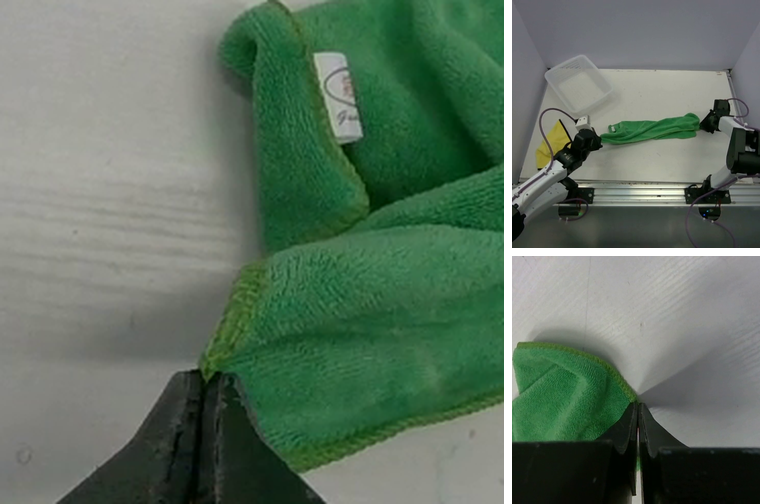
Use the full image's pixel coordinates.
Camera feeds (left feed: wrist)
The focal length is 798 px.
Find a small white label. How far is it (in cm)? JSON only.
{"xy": [335, 94], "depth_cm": 24.0}
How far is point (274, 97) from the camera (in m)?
0.234
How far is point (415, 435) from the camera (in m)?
0.258
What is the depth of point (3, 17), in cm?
22.5
